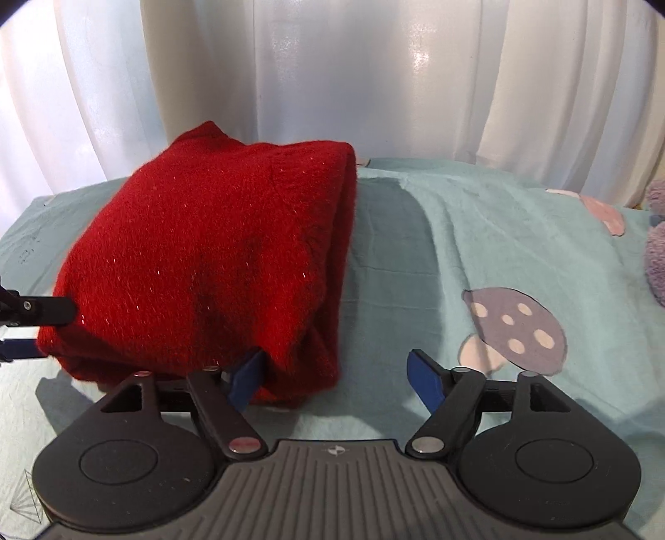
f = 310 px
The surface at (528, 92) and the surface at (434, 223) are 305 mm apart.
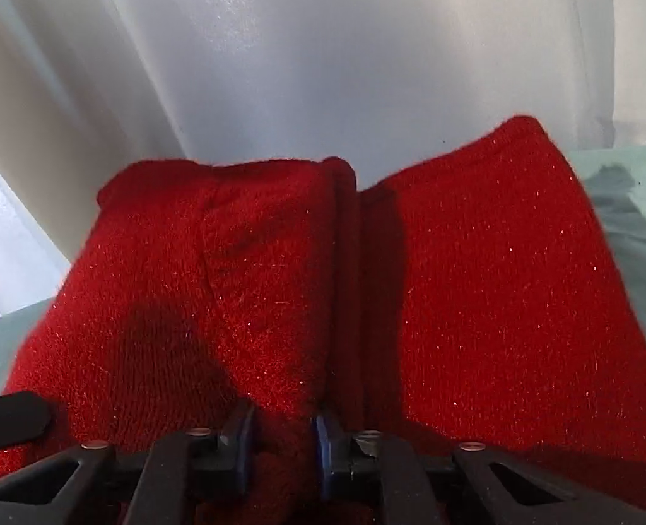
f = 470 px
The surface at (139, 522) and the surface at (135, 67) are 334 mm apart.
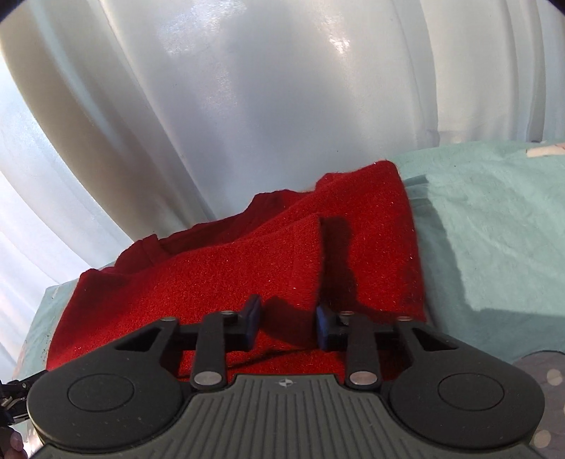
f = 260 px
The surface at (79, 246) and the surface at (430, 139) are 634 mm apart.
